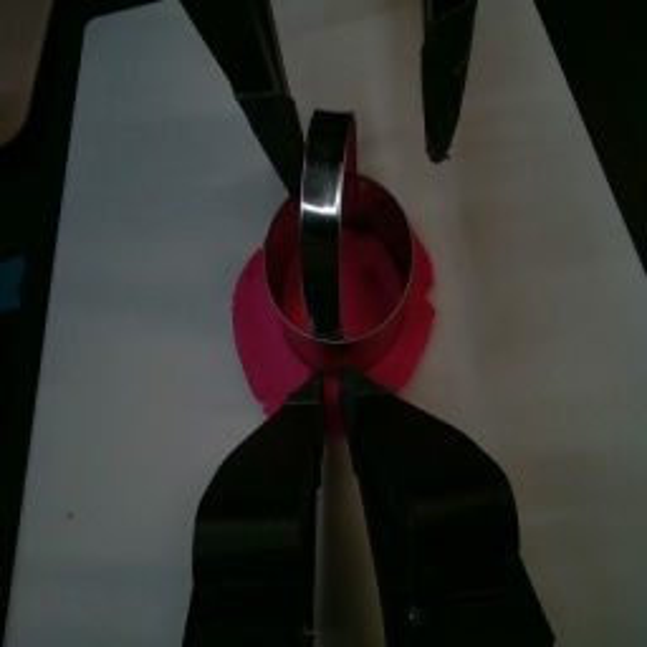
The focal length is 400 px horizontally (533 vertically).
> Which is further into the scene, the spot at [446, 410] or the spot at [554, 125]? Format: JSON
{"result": "spot at [554, 125]"}
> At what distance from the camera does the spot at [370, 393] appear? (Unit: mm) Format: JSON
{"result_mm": 118}
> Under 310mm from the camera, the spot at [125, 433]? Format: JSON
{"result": true}
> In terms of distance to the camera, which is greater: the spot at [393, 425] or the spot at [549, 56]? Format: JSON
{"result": "spot at [549, 56]"}
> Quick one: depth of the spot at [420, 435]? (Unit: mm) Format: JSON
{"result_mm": 91}
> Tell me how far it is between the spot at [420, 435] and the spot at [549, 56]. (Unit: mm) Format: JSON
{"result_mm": 176}
